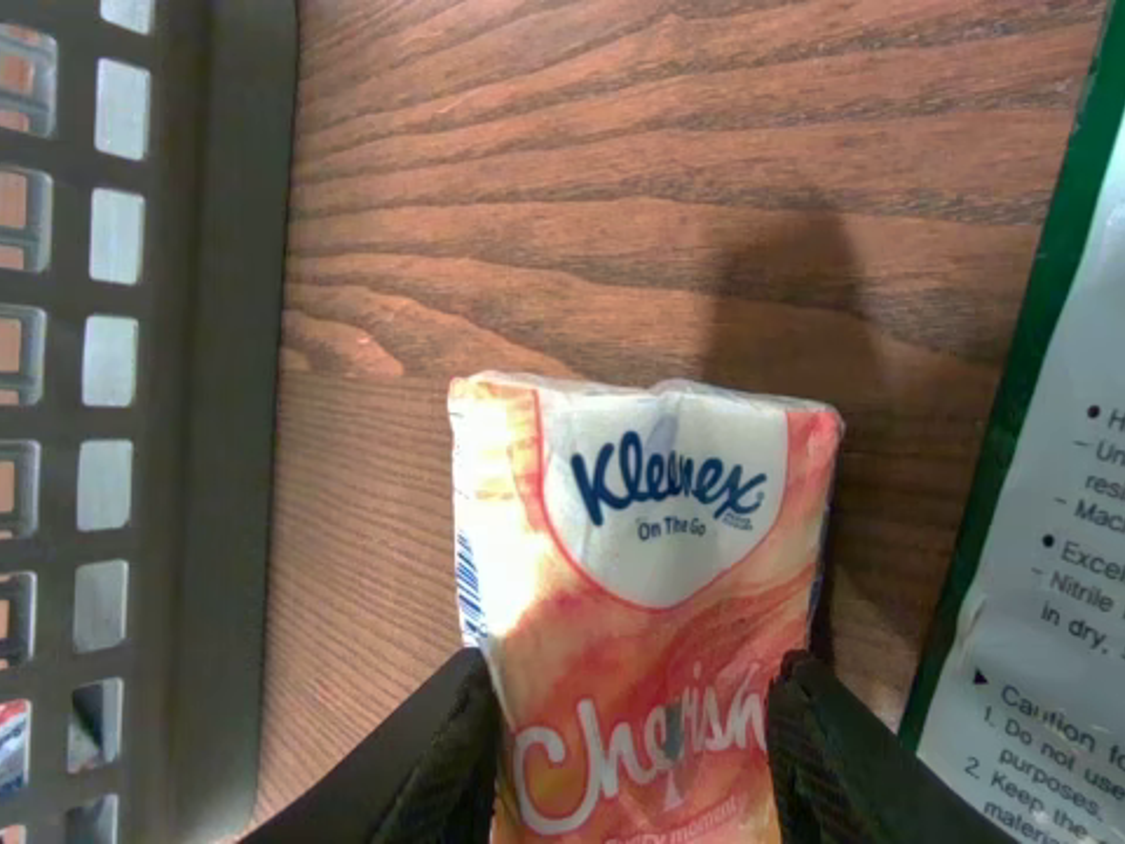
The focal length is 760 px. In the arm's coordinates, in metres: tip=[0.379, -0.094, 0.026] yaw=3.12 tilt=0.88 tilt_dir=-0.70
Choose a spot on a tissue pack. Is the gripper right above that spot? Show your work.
Tissue pack: pixel (655, 584)
Spot straight below the gripper: (616, 692)
Gap right in the image ≈ 0.011 m
Gap up in the image ≈ 0.016 m
Image right, in the arm's axes = (cos(yaw), sin(yaw)) = (cos(3.12), sin(3.12)) = (-1.000, 0.022)
Image up, in the arm's axes = (-sin(yaw), cos(yaw)) = (-0.022, -1.000)
Move = gap right · image right + gap up · image up = 0.011 · (-1.000, 0.022) + 0.016 · (-0.022, -1.000) = (-0.011, -0.016) m
New position = tip + move = (0.379, -0.094) + (-0.011, -0.016) = (0.368, -0.110) m
Length of the move = √((-0.011)² + (-0.016)²) = 0.019 m
Lined up (within 0.02 m)? 0.019 < 0.02, so yes
